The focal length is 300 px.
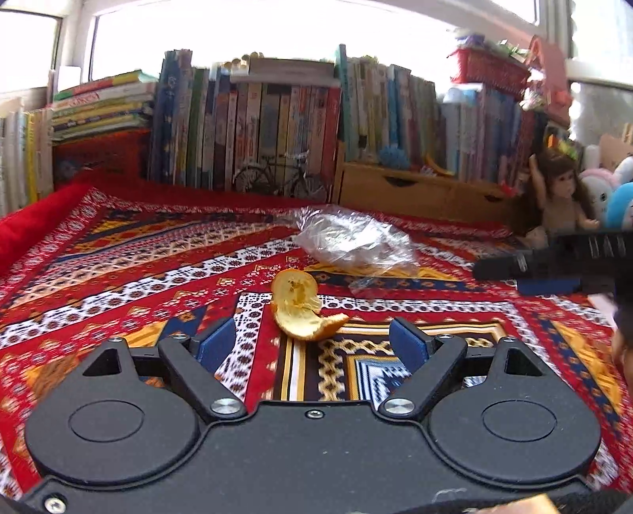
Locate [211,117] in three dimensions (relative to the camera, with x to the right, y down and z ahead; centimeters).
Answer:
(-19.6, -25.4, 49.8)

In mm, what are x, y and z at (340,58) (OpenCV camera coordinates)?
(51, -378, 492)

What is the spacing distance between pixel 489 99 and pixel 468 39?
0.504 feet

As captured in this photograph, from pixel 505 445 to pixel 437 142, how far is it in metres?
0.67

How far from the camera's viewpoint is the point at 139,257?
1.055 feet

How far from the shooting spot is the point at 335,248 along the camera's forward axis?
1.009 ft

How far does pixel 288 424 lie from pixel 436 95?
2.271ft

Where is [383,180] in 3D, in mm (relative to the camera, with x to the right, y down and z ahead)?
(135, -139, 566)

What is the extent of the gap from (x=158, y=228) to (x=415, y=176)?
0.48 m

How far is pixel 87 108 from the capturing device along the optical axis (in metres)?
0.40

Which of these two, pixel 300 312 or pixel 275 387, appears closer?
pixel 275 387

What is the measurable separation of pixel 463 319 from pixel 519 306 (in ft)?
0.36

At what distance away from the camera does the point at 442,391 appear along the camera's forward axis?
65mm

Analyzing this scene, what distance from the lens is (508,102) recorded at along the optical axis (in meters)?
0.54

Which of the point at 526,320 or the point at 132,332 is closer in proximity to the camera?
the point at 132,332

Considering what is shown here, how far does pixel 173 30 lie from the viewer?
1.822ft

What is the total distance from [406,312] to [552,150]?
1.925ft

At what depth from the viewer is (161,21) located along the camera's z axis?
537 mm

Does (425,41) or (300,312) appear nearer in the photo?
(300,312)

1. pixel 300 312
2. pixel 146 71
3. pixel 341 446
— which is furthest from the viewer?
pixel 146 71

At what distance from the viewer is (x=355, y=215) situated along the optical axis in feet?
1.14

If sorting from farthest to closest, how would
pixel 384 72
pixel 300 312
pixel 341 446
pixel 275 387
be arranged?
pixel 384 72
pixel 300 312
pixel 275 387
pixel 341 446

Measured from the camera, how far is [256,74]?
482 millimetres
